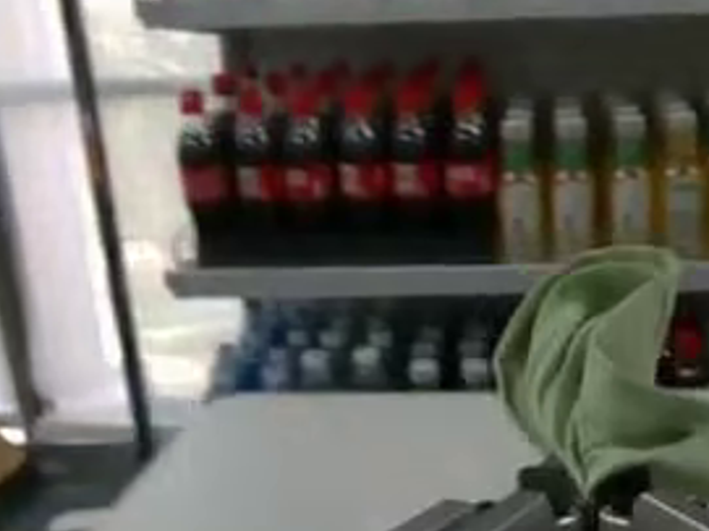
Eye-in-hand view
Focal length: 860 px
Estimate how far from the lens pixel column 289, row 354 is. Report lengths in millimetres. It's about 1238 mm away.
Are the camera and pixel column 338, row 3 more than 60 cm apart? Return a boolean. True
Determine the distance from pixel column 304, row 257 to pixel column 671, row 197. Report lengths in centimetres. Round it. The distance is about 48 cm.
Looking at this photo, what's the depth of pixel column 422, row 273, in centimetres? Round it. 111 cm from the camera.
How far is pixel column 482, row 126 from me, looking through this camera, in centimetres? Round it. Pixel column 482, row 126 sits about 108 cm away.
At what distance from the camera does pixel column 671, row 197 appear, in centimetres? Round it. It's about 102 cm away.
